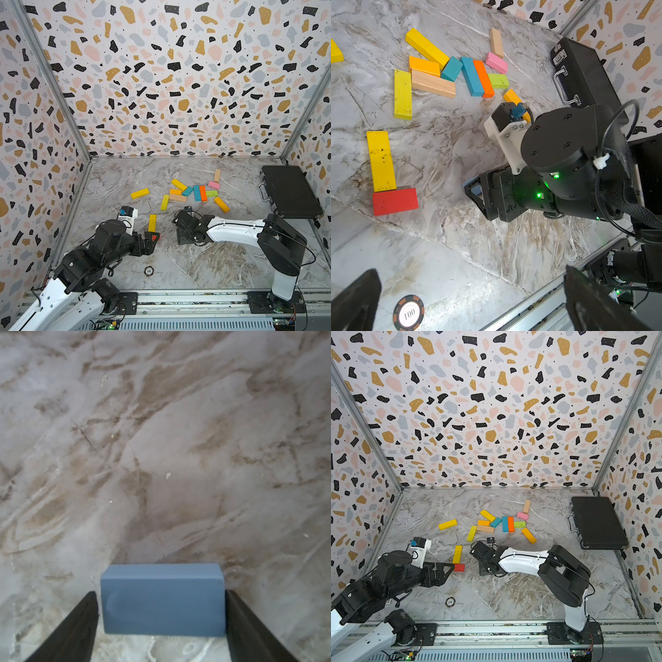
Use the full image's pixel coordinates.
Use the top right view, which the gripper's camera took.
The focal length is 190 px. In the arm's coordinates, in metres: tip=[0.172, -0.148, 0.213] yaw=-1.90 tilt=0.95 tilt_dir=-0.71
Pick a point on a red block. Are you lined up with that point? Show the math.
Red block: at (395, 201)
Where the gripper would land if lowered vertically: (404, 262)
Offset right in the picture ≈ -0.026 m
Offset up in the picture ≈ 0.075 m
Picture right, in the arm's axes = (cos(yaw), sin(yaw)) = (cos(-1.90), sin(-1.90)) = (-0.323, -0.946)
Picture up, in the arm's axes = (-sin(yaw), cos(yaw)) = (0.946, -0.323)
Move = offset right × picture right + offset up × picture up = -0.026 × (-0.323, -0.946) + 0.075 × (0.946, -0.323) = (0.079, 0.000) m
New position = tip + move = (0.172, -0.148) + (0.079, 0.000) = (0.251, -0.148) m
Distance to move = √(0.079² + 0.000²) = 0.079 m
Lined up (within 0.02 m)? 0.079 ≥ 0.02, so no
